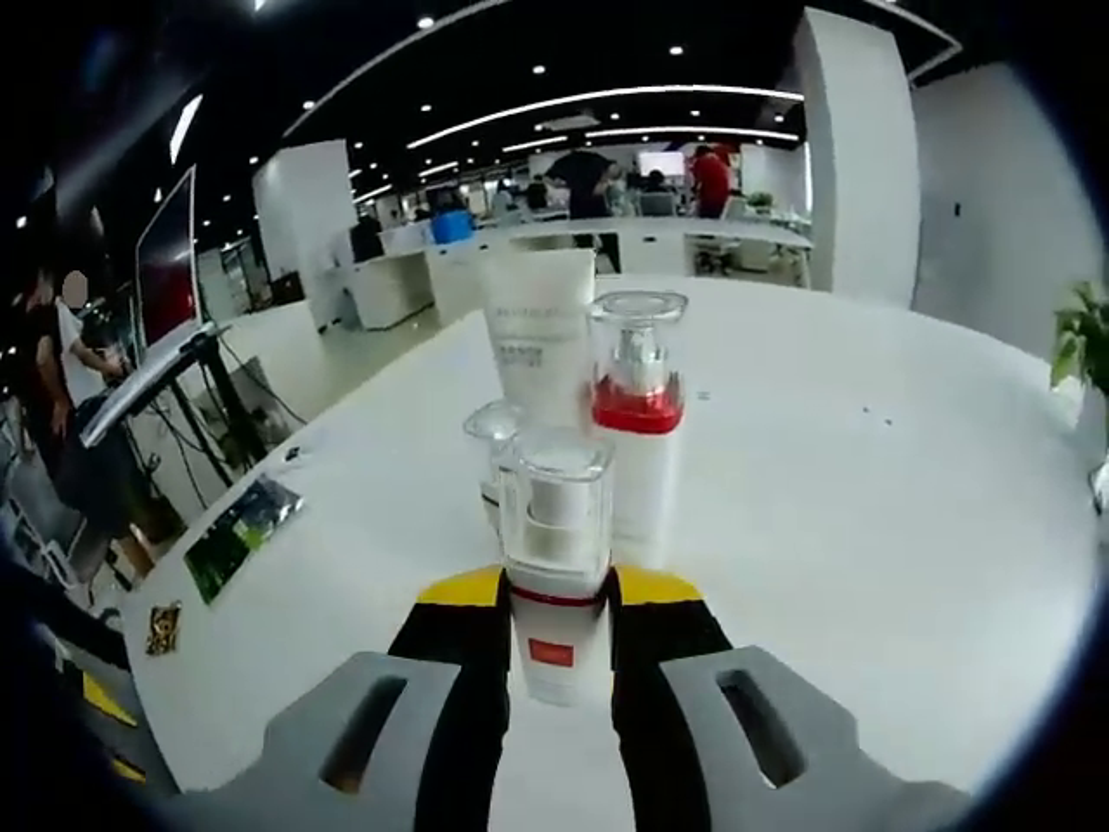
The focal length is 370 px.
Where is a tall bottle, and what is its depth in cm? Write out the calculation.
Position in the image: (633, 325)
Endpoints: (596, 429), (680, 429)
Apparent size = 680 - 596 = 84 px
Real size: about 3.4 cm
Distance from the camera = focal length * real size / apparent size = 370 * 3.4 / 84 = 15.0 cm
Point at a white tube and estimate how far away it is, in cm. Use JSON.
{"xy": [538, 293], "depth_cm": 14.8}
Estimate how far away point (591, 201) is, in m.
3.053
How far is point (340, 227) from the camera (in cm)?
339.6
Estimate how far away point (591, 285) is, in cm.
14.4
